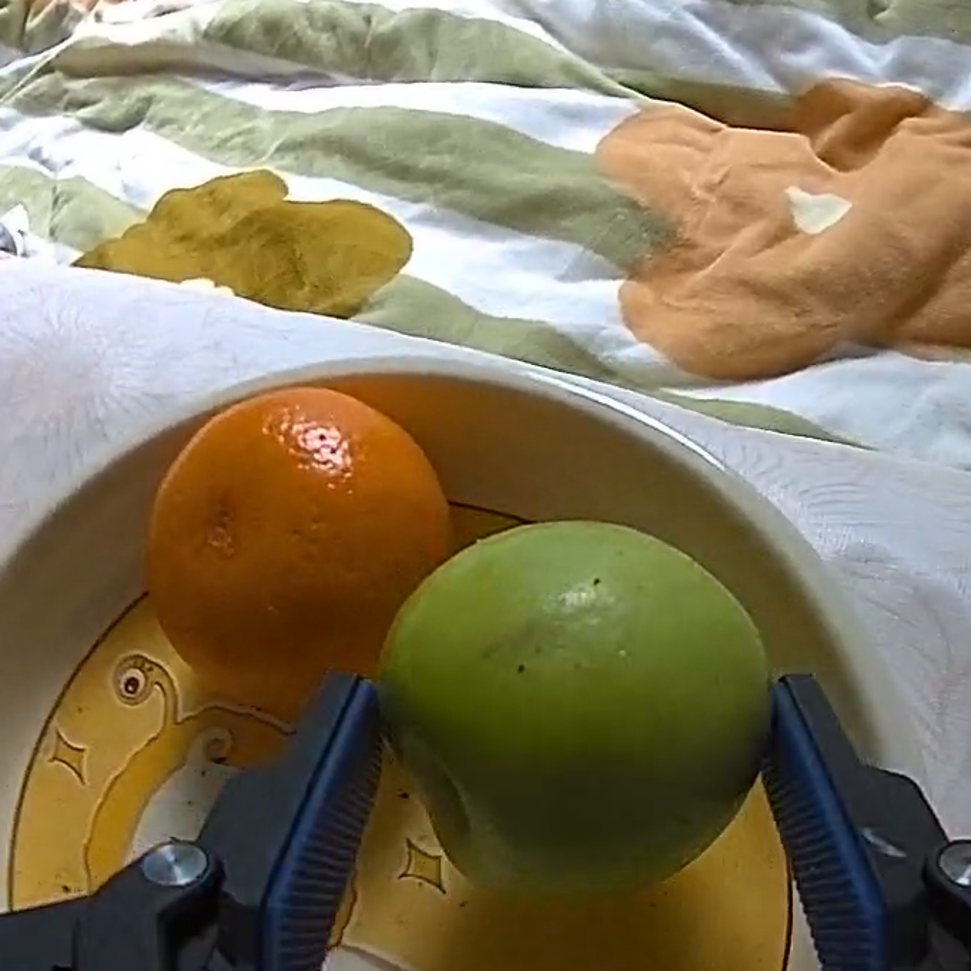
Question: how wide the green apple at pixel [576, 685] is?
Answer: About 2 inches.

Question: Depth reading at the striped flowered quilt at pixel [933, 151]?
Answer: It's about 18 inches away.

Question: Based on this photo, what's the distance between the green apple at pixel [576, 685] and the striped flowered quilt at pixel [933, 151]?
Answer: About 19 inches apart.

